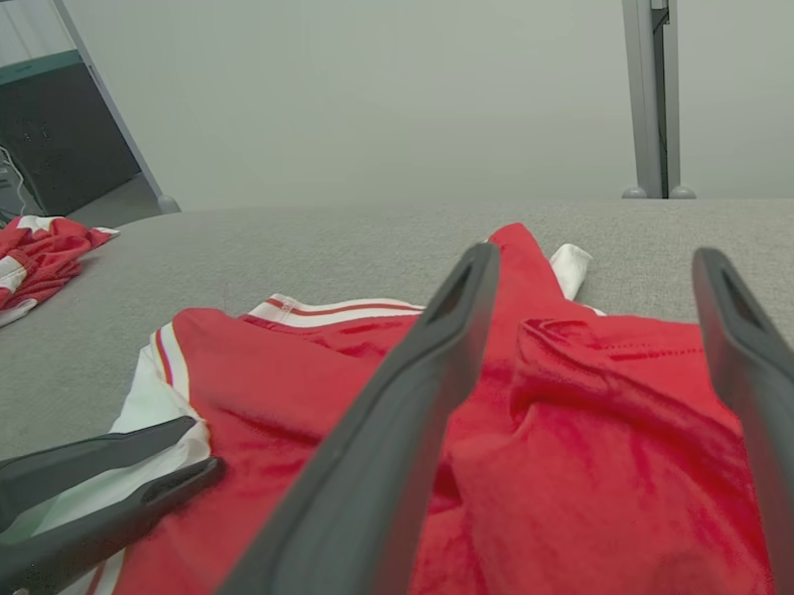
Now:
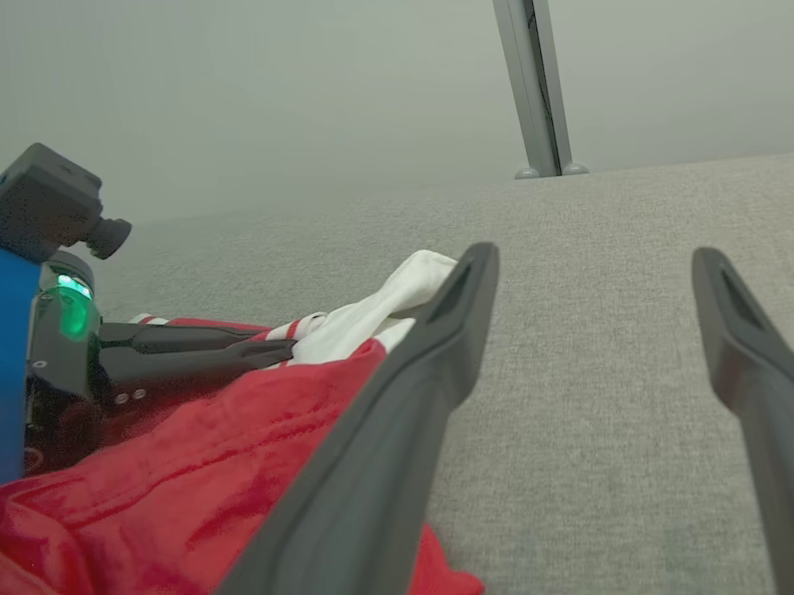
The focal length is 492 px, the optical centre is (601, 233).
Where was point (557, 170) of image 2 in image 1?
[664, 193]
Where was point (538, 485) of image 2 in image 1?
hidden
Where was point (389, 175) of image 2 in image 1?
[505, 183]
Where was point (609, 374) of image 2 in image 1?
hidden
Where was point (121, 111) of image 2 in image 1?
[280, 106]
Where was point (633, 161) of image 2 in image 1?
[741, 190]
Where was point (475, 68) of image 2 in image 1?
[599, 91]
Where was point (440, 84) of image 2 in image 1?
[565, 103]
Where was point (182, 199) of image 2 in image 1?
[320, 188]
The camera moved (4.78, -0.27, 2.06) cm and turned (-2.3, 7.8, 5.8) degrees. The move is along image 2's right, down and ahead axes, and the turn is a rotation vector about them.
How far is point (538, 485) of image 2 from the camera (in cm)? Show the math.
Same point in image 1: hidden, so can't triangulate
Depth by eye ~ 17.2 cm
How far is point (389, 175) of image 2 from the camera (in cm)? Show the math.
Same point in image 1: (505, 183)
Lens distortion: small
Corrected for the turn = (505, 183) rotated by (2.3, -7.8, -5.8) degrees = (427, 175)
Shift in x = 427 - 389 = 38 px
Pixels from centre = 427 - 601 = -174 px
Depth = (focal length * move right - pixels from centre * move ahead) / shift = (492 * 4.78 - (-174) * 2.06) / 38 = (2351.76 - (-358.44)) / 38 = 2710.2 / 38 = 71.3 cm
